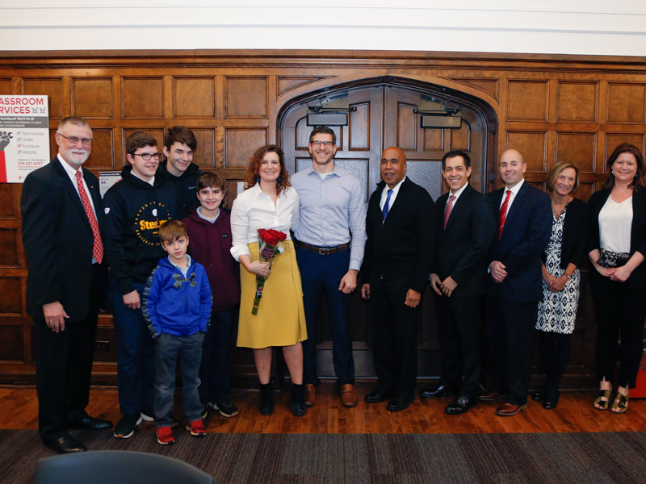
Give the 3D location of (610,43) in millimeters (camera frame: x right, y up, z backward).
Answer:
(2292, 1582, -3934)

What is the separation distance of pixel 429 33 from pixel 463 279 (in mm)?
1973

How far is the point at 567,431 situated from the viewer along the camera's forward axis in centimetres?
327

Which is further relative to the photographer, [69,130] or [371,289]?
[371,289]

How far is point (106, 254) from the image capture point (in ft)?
10.1

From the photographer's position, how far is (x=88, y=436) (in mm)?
3226

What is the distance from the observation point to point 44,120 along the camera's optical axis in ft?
13.2

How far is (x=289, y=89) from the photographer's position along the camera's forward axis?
3.93 m

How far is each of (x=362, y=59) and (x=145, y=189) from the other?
1.93 meters

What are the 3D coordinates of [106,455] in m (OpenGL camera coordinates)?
(-0.53, -0.52, -1.24)

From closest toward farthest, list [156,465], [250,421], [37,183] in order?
1. [156,465]
2. [37,183]
3. [250,421]

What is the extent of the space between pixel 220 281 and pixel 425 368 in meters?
1.95

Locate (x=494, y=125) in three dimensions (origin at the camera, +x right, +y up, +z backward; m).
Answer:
(1.39, 0.94, -4.01)

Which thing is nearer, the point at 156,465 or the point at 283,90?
the point at 156,465

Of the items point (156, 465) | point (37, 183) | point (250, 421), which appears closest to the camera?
point (156, 465)

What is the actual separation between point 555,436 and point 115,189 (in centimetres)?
319

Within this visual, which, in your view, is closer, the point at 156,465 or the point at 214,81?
the point at 156,465

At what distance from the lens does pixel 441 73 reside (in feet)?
12.8

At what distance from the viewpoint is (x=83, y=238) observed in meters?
3.00

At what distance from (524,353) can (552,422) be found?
0.50 metres

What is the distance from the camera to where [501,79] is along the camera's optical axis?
3.92 m

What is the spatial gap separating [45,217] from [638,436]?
3.87 metres

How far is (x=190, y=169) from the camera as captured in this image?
137 inches
